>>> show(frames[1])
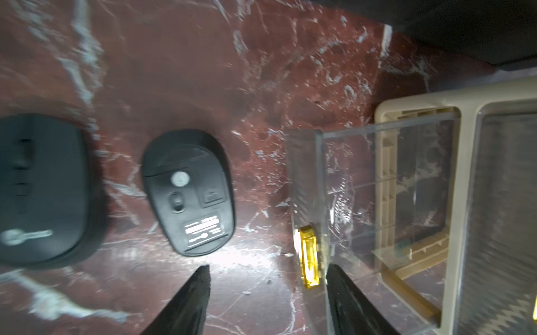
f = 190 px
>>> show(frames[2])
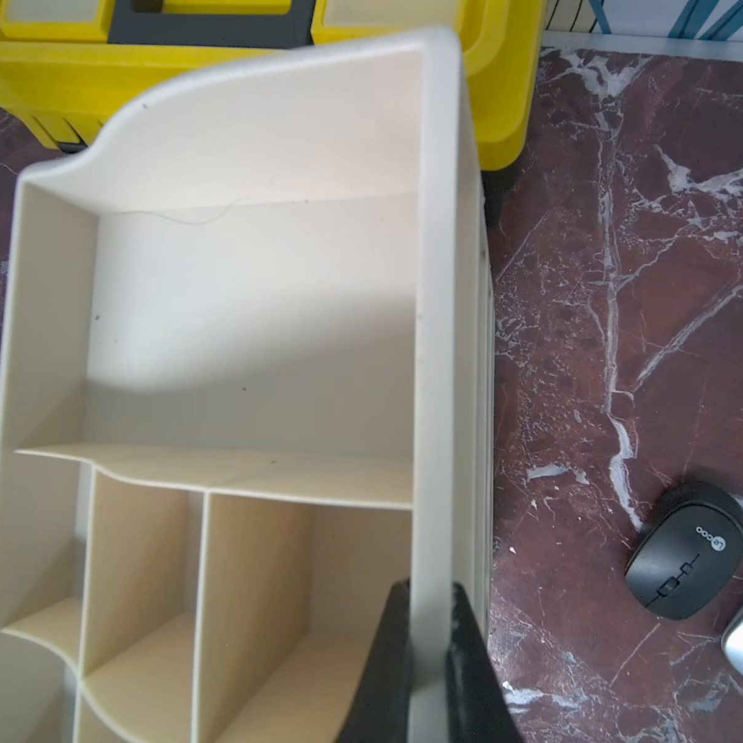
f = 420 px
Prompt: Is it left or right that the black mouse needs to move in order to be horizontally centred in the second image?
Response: left

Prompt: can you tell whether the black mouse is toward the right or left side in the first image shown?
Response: left

